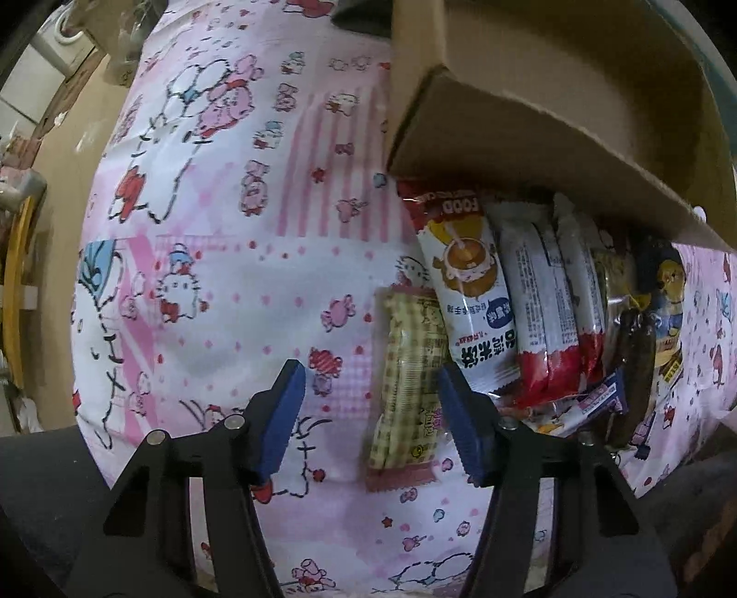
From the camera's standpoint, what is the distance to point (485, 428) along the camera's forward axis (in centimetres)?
7.0

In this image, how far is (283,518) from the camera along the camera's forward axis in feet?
0.363

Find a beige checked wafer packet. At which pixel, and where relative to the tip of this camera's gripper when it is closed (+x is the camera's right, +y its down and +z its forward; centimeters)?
[408, 391], offset (1.6, 0.6, -1.6)

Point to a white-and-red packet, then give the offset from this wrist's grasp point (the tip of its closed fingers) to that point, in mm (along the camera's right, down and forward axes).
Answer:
(469,285), offset (41, -39, -19)

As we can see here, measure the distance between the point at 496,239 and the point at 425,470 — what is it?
0.386ft

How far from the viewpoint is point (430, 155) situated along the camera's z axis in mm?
93

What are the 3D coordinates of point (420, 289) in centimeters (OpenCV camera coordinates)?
(2.2, -0.3, 12.3)

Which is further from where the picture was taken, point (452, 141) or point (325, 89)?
point (325, 89)

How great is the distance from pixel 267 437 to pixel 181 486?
32mm

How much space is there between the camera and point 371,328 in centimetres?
12.1

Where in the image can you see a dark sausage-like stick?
[635, 363]

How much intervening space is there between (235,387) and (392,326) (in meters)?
0.075

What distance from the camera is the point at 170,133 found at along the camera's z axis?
11.2 centimetres

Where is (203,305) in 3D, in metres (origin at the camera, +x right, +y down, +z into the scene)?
(-0.075, 0.005, 0.112)

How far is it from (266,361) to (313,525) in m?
0.096

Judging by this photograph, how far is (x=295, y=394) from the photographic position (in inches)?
4.01

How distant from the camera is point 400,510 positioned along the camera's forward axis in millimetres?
123

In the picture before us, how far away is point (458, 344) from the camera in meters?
0.112

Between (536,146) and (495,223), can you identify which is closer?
(536,146)
